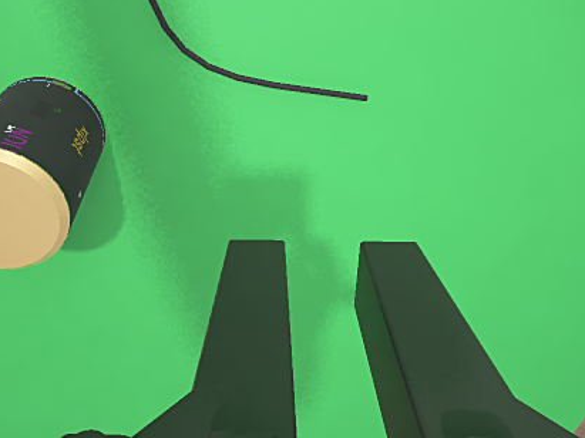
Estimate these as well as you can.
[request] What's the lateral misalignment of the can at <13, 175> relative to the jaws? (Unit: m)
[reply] 0.129 to the left
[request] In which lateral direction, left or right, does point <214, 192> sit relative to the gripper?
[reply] left
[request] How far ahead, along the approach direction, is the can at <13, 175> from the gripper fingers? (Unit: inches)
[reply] 5.5
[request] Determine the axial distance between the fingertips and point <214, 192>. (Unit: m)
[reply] 0.267
